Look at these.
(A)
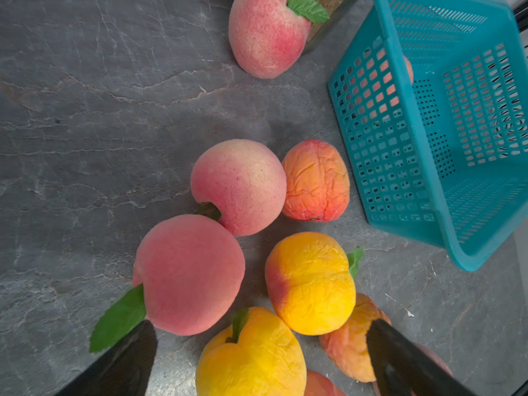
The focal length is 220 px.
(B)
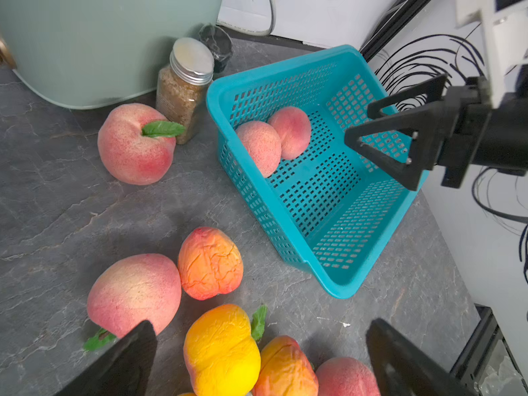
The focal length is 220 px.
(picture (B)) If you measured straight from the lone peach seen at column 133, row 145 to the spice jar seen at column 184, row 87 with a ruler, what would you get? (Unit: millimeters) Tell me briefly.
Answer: Estimated: 77 mm.
